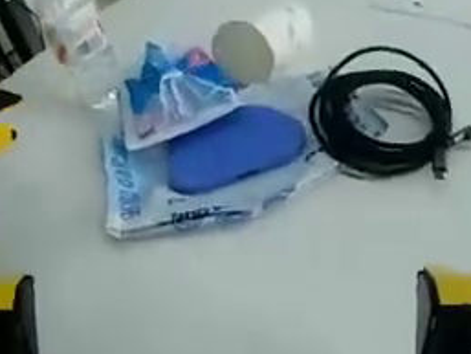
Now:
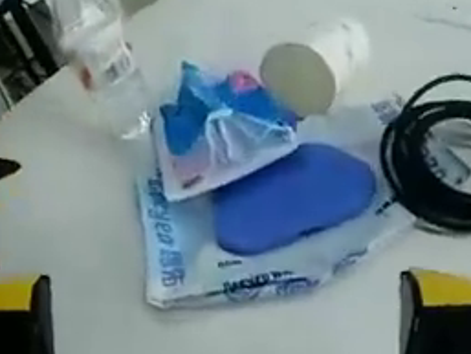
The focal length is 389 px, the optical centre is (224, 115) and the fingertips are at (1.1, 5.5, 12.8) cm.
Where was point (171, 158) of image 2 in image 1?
[132, 117]
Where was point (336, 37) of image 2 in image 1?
[279, 18]
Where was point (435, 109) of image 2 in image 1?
[359, 75]
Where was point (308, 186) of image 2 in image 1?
[247, 138]
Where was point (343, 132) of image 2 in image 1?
[281, 97]
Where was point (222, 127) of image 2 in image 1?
[174, 87]
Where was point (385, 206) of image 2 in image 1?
[312, 154]
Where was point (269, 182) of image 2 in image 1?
[214, 135]
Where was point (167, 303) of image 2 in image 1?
[124, 233]
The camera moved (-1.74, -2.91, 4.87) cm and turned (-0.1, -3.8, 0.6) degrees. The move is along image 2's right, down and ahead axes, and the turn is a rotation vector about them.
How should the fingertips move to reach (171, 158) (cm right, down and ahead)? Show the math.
Same point in image 1: (132, 117)
Lens distortion: small
Without the rotation = (132, 117) rotated by (0.1, 3.8, -0.6) degrees = (159, 117)
Parallax in y = 117 - 158 = -41 px
Pixels from centre = 117 - 115 = 2 px
Depth = (focal length * move down - pixels from centre * move ahead) / parallax = (389 * (-2.91) - 2 * 4.87) / (-41) = (-1131.99 - 9.74) / (-41) = -1141.73 / (-41) = 27.8 cm
Right of the camera = (x - centre x) * depth / focal length = (171 - 224) * 27.8 / 389 = -3.8 cm
Down from the camera = (y - centre y) * depth / focal length = (158 - 115) * 27.8 / 389 = 3.1 cm
Offset = (right, down, depth) - fingertips = (-3.8, 3.1, 27.8) - (1.1, 5.5, 12.8) = (-4.9, -2.4, 15.0) cm
Between the fingers? no
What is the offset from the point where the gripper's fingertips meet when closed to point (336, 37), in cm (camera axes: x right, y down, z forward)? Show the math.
Same point in image 1: (279, 18)
Lens distortion: too large to triangulate
Depth ~ 29.3 cm
Right of the camera ~ 8.8 cm
Down from the camera ~ -6.1 cm
Offset = (right, down, depth) - fingertips = (8.8, -6.1, 29.3) - (1.1, 5.5, 12.8) = (7.7, -11.6, 16.5) cm
Between the fingers? no
